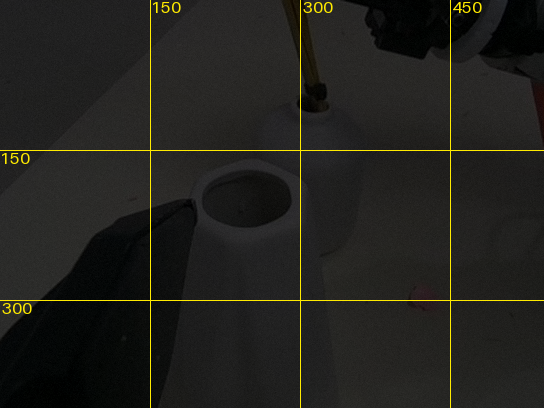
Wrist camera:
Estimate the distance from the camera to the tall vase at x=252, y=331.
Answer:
192 millimeters.
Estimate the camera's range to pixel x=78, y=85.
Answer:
487 millimeters.
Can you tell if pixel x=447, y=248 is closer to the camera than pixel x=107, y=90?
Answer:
Yes.
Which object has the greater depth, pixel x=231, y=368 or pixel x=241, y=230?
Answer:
Pixel x=231, y=368.
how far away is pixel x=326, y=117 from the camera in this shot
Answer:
297 millimeters.
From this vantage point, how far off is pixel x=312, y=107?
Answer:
305 millimeters.
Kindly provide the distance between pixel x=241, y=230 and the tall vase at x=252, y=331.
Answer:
40 millimeters.
